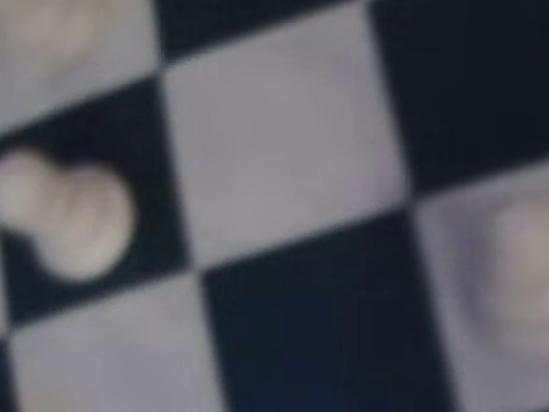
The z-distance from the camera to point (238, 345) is 19 centimeters.
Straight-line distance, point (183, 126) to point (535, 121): 6 centimeters.
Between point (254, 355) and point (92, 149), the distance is 5 centimeters.
